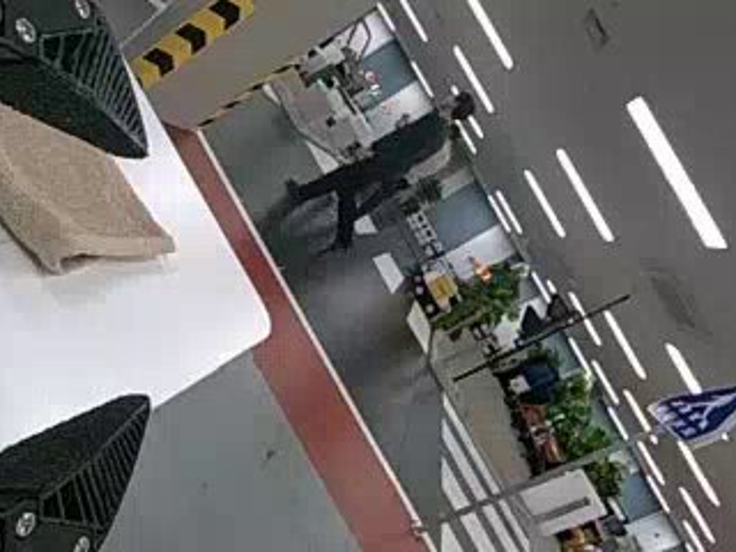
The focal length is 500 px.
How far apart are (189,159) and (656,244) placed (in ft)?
14.437

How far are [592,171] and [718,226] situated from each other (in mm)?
2064

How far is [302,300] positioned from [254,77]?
1.453 metres

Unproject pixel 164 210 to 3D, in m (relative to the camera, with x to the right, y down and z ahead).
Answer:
(-0.214, -0.069, 0.511)

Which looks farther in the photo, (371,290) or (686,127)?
(371,290)

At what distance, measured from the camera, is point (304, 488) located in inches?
84.92

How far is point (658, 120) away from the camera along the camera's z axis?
11.857 feet

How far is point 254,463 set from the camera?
1899 mm

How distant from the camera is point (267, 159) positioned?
451.0 centimetres

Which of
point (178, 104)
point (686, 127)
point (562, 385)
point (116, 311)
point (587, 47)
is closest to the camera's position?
point (116, 311)

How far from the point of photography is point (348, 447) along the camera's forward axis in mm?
2824

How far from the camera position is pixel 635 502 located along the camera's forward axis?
539.97 inches

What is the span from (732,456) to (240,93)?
703.0cm

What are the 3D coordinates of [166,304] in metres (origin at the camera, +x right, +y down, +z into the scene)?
(-0.176, 0.025, 0.426)

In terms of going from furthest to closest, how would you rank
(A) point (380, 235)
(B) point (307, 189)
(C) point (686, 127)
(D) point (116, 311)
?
(A) point (380, 235)
(B) point (307, 189)
(C) point (686, 127)
(D) point (116, 311)

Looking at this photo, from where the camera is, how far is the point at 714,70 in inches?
109.98

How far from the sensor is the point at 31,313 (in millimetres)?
292

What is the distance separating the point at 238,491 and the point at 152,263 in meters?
1.525

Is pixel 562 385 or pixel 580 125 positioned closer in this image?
pixel 580 125

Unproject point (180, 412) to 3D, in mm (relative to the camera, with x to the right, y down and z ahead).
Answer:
(-638, 464, 1660)

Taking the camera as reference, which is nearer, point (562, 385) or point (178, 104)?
point (178, 104)

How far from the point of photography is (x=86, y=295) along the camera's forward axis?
0.342 metres

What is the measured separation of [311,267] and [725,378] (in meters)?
4.331
